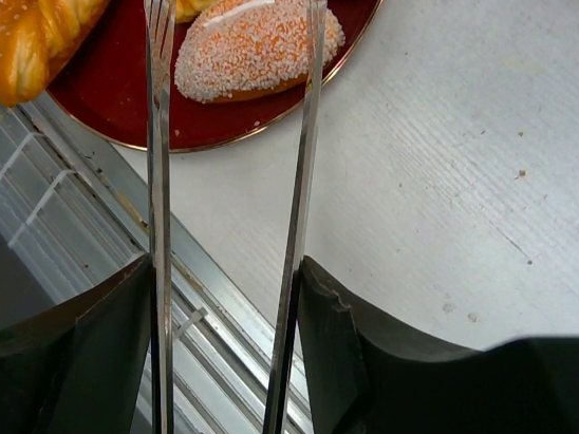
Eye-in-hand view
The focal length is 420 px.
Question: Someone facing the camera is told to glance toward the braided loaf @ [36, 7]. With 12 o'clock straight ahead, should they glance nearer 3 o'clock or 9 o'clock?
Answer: 3 o'clock

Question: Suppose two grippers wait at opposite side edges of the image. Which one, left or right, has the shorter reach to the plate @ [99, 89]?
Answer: left

